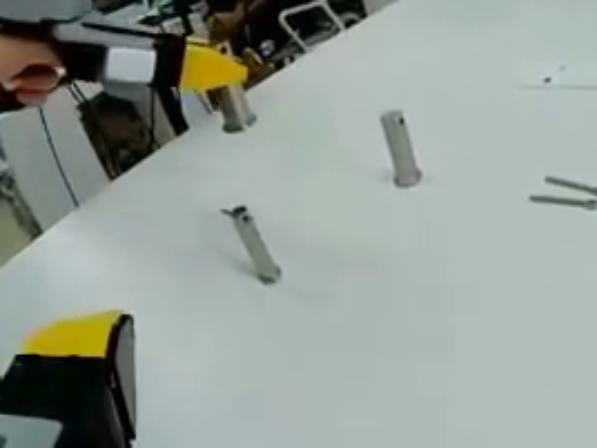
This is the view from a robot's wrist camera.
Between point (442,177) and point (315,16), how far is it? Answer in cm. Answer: 214.9 centimetres
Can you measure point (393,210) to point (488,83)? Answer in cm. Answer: 24.6 centimetres
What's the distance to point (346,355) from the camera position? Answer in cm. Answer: 27.8 centimetres
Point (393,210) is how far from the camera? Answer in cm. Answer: 37.8 centimetres
